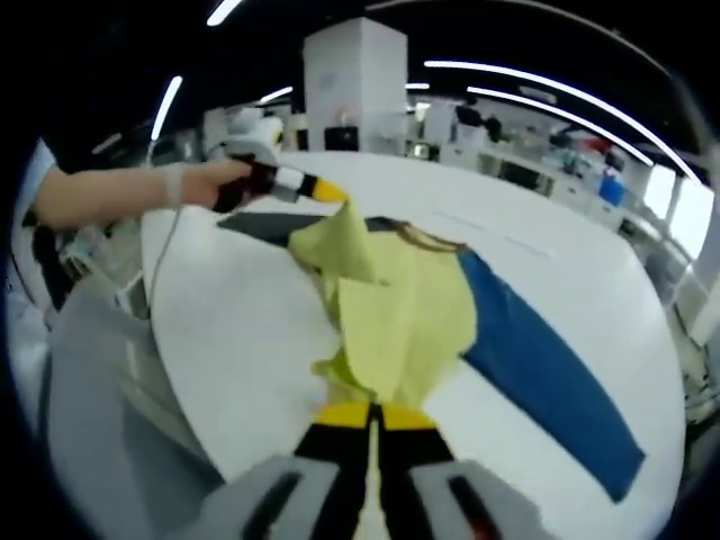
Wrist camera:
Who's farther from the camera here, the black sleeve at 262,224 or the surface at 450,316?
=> The black sleeve at 262,224
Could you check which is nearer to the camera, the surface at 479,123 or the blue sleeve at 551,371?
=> The blue sleeve at 551,371
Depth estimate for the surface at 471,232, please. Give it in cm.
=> 43.9 centimetres
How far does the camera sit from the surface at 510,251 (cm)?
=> 38.9 centimetres
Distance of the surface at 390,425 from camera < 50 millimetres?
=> No
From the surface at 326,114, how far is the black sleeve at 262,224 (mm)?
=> 2890 millimetres
